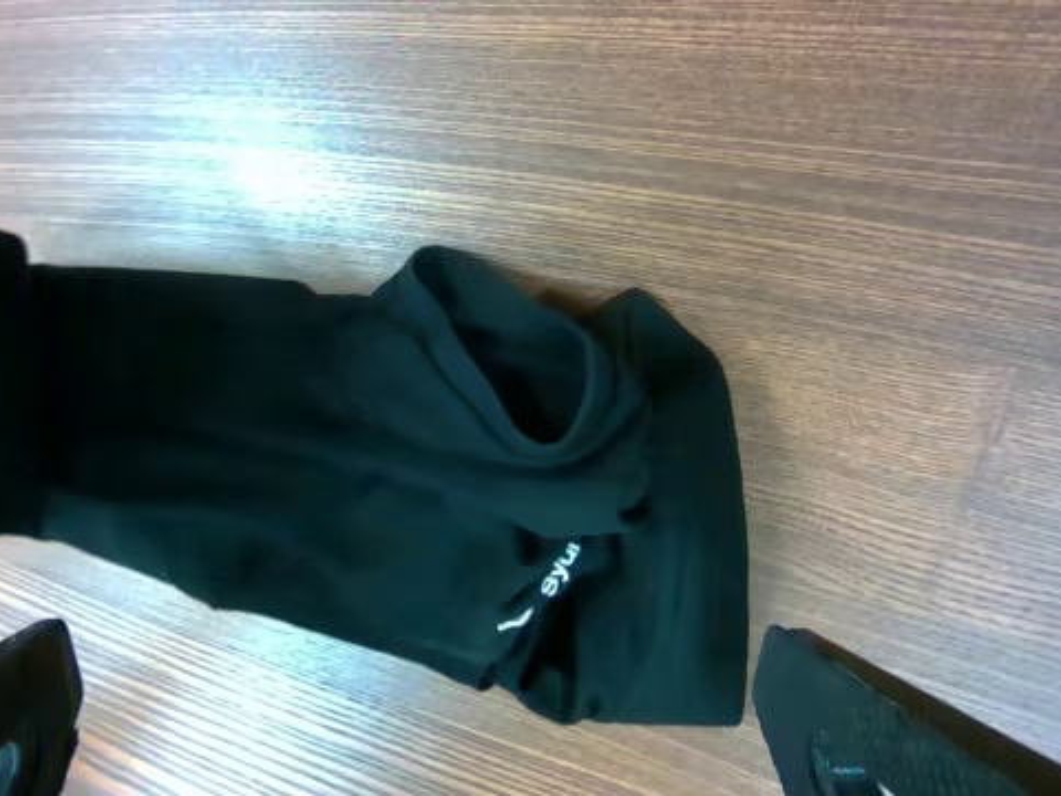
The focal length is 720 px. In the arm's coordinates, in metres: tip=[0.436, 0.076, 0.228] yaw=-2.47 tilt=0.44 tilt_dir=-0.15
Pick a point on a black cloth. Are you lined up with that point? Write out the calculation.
Black cloth: pixel (418, 465)
Where the gripper would land: (589, 432)
Gap right in the picture: about -0.078 m
Gap up in the picture: about -0.022 m
Picture right, in the arm's axes = (cos(yaw), sin(yaw)) = (cos(-2.47), sin(-2.47)) = (-0.783, -0.622)
Picture up, in the arm's axes = (-sin(yaw), cos(yaw)) = (0.622, -0.783)
Move = gap right * picture right + gap up * picture up = -0.078 * (-0.783, -0.622) + (-0.022) * (0.622, -0.783) = (0.047, 0.066) m
Goal = tip + move = (0.436, 0.076) + (0.047, 0.066) = (0.483, 0.142) m
Distance to move = sqrt(0.047^2 + 0.066^2) = 0.081 m
Lined up (within 0.02 m)? 0.081 >= 0.02, so no
